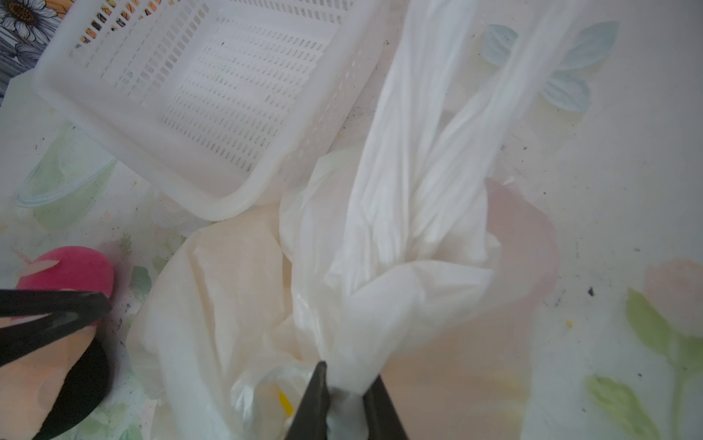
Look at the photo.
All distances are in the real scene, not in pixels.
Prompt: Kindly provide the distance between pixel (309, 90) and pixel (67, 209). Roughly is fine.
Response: 0.46 m

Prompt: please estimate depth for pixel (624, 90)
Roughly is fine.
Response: 0.20 m

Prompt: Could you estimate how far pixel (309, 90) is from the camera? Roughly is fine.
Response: 0.16 m

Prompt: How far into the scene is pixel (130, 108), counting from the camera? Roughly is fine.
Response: 0.35 m

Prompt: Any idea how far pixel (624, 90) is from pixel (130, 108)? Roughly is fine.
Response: 0.55 m

